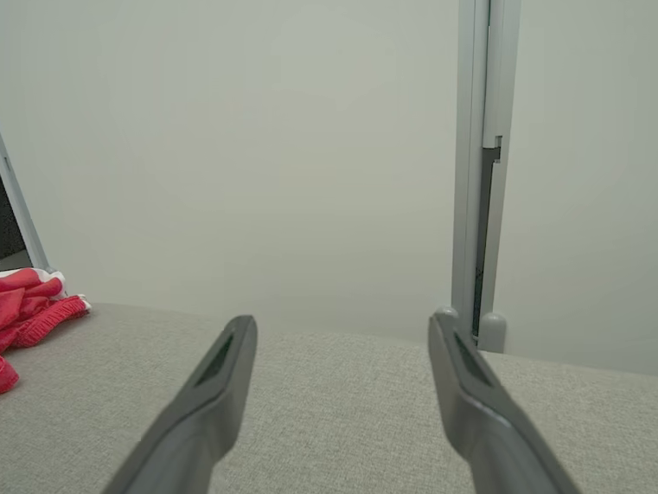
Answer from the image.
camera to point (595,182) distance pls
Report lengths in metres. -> 0.542 m
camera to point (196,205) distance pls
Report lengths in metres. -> 0.817 m
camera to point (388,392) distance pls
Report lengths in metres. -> 0.297 m
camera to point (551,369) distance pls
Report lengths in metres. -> 0.328 m
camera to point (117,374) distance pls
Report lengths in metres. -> 0.348 m
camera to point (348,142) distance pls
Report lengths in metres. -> 0.659 m
